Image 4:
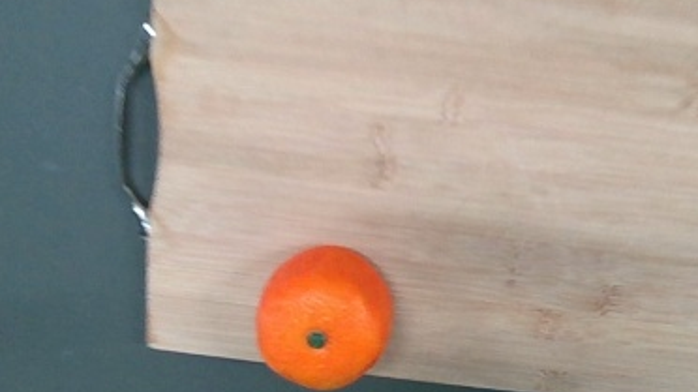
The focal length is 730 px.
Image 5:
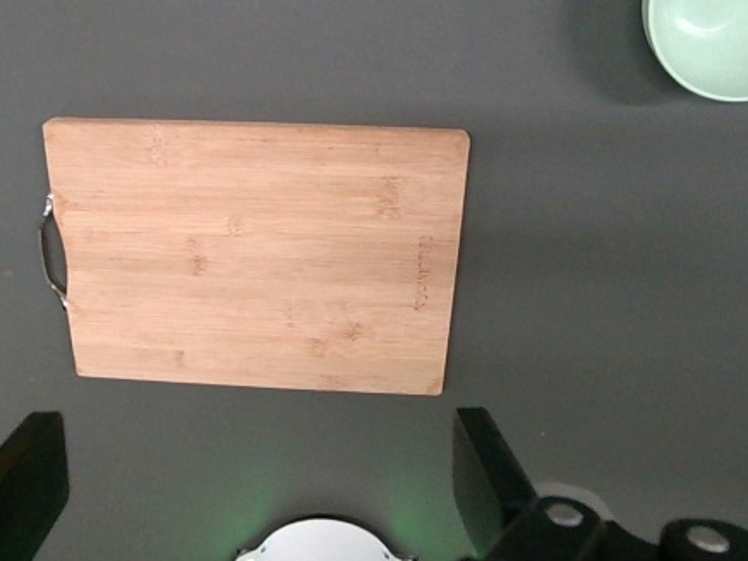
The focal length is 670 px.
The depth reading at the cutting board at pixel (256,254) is 548 mm.
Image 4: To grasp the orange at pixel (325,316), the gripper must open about 66 mm.
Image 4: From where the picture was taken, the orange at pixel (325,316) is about 348 mm away.
